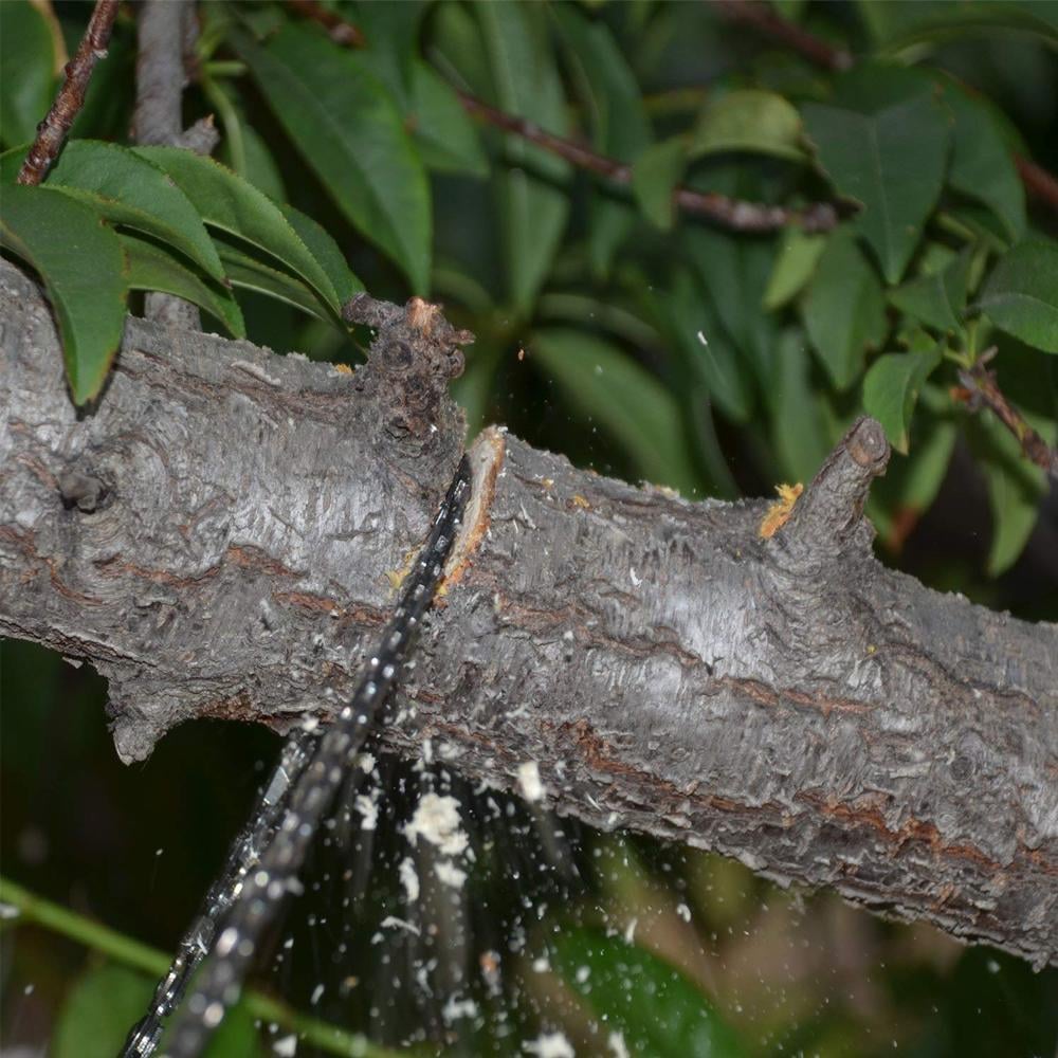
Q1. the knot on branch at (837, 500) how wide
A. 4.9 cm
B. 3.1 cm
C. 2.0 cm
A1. C

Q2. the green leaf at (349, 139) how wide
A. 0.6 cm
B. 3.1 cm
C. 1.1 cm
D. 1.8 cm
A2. B

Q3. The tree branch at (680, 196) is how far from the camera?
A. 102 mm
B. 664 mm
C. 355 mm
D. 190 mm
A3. B

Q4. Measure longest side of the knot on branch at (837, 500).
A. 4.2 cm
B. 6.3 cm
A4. A

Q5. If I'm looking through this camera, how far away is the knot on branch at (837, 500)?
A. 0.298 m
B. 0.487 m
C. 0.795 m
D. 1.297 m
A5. B

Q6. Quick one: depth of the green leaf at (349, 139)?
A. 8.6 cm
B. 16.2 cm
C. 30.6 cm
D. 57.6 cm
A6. D

